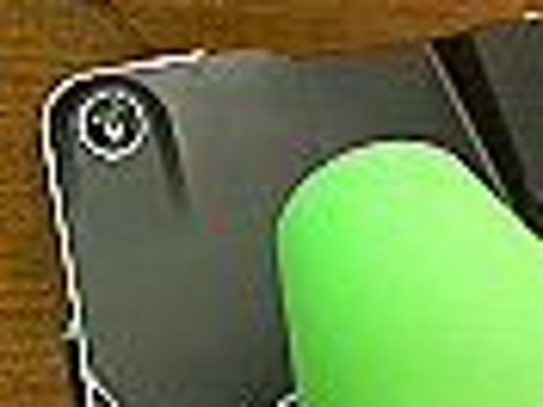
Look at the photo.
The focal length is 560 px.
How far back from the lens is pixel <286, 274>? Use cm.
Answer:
16.6 cm
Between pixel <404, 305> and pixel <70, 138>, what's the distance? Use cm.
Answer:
37.1 cm
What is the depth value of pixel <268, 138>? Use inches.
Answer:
19.2 in
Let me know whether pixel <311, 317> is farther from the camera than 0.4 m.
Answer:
no
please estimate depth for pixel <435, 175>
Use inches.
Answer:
6.2 in
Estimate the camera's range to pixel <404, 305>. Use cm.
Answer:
12.5 cm
